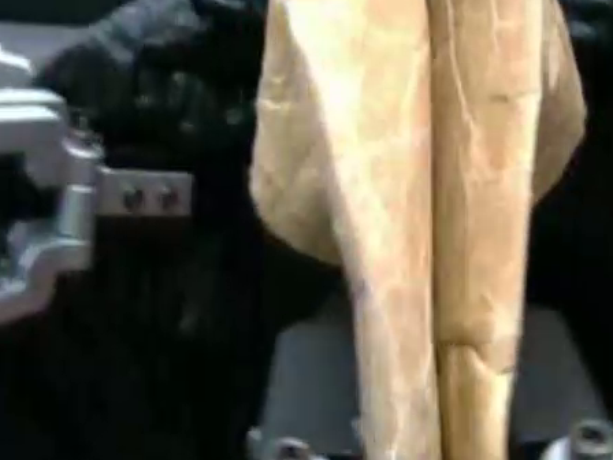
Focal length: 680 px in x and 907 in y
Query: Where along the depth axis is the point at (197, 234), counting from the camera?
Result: approx. 20.3 cm
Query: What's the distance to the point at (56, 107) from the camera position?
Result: approx. 16.5 cm
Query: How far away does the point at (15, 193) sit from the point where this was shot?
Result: approx. 16.3 cm
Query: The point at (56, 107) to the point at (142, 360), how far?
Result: approx. 6.8 cm
